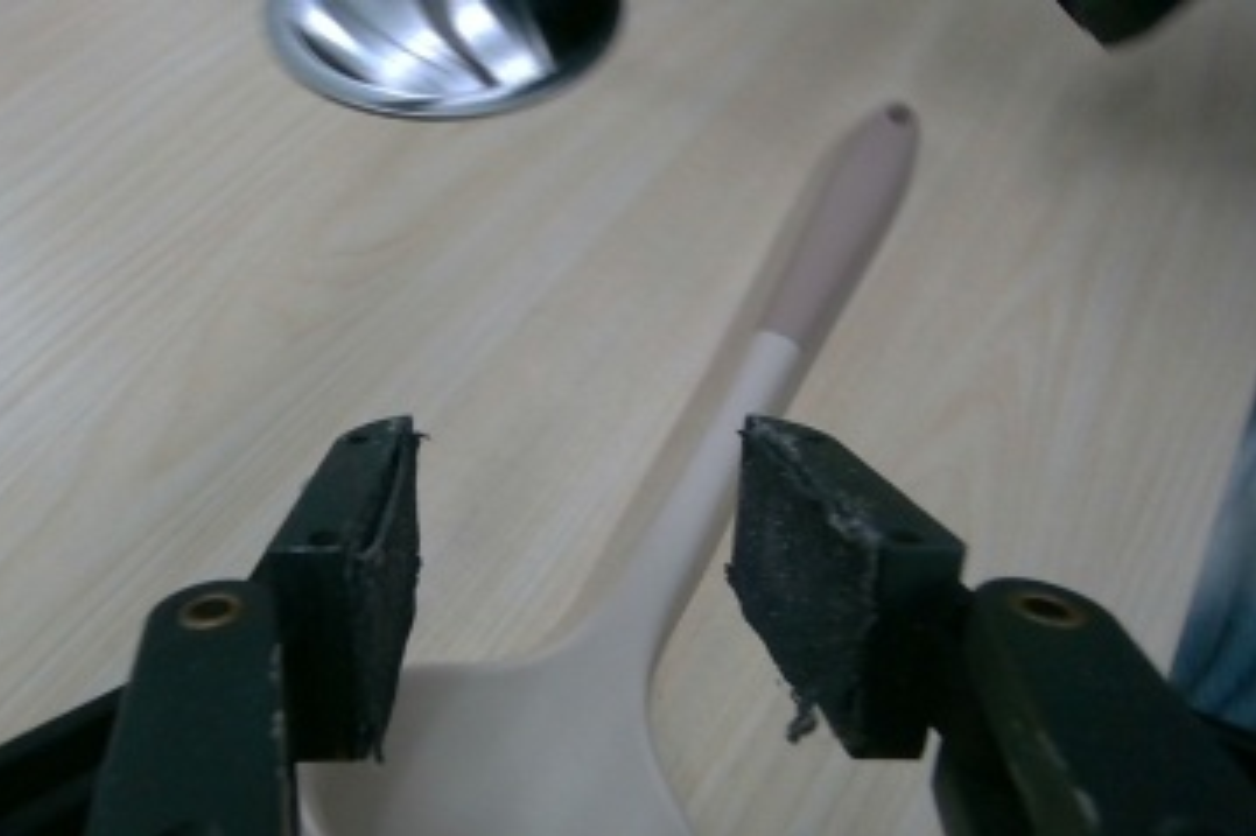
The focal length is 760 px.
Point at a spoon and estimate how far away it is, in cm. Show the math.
Pixel: (428, 61)
Opposite edges: (281, 59), (596, 59)
Apparent size = 596 − 281 = 315 px
Actual size ≈ 12.2 cm
Distance = focal length × actual size / apparent size = 760 × 12.2 / 315 = 29.4 cm
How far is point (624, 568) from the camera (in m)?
0.198
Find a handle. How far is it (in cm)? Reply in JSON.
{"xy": [624, 634], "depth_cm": 18.8}
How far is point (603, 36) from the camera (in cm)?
30.2
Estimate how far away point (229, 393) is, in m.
0.222
